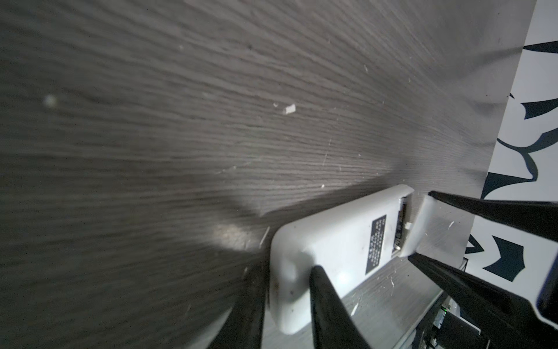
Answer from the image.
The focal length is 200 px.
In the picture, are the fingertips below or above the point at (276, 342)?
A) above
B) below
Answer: A)
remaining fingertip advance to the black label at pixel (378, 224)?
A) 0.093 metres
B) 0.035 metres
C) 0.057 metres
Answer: B)
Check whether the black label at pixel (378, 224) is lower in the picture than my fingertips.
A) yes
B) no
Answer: B)
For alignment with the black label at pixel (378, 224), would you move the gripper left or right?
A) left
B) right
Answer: B)
